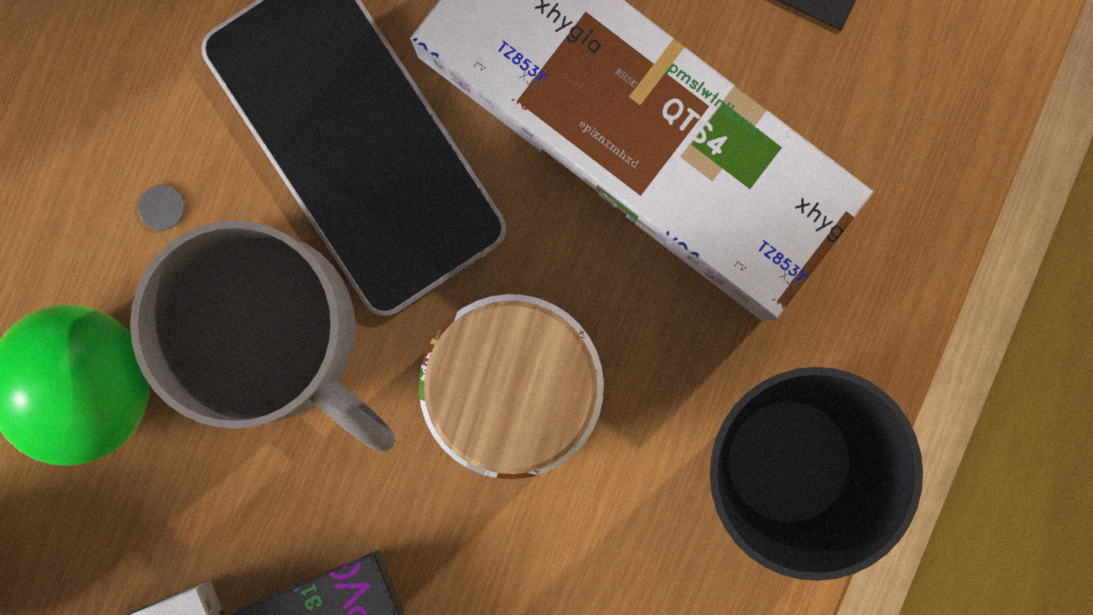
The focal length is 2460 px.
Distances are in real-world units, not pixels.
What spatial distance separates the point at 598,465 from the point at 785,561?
125 millimetres

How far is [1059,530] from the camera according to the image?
1.56 meters

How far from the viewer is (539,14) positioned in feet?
3.25

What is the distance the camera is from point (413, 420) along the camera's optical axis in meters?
1.05

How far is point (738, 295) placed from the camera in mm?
1017

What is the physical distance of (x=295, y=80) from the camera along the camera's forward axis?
1047mm

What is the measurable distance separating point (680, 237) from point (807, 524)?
141 mm

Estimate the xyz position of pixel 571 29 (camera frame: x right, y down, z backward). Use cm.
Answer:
(1.0, -11.2, -98.9)

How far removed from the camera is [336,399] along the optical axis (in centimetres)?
97.6

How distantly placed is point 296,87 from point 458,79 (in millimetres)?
82

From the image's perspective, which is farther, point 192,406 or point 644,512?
point 644,512

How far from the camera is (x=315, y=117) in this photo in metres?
1.05

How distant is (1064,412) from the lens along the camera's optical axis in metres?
1.68

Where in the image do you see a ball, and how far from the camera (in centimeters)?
(69, 385), 98.7 centimeters

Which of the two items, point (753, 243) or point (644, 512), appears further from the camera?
point (644, 512)

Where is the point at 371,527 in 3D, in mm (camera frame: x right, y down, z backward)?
(-75, 94, -1052)

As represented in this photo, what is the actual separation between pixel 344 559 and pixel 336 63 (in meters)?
0.21

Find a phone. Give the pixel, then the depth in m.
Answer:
(355, 145), 1.047 m

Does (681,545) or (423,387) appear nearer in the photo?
(423,387)
